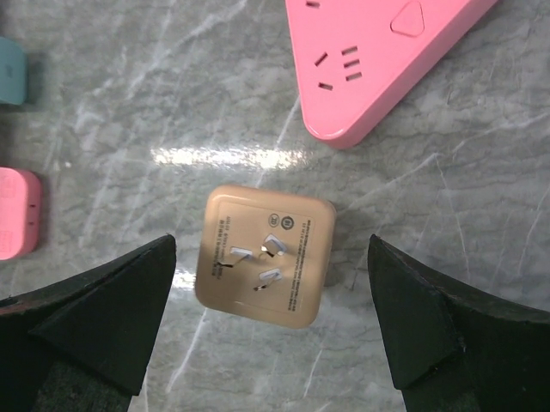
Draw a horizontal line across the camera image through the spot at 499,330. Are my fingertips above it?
yes
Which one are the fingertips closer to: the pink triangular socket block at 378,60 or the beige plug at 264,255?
beige plug
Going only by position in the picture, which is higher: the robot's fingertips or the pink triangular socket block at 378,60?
the pink triangular socket block at 378,60
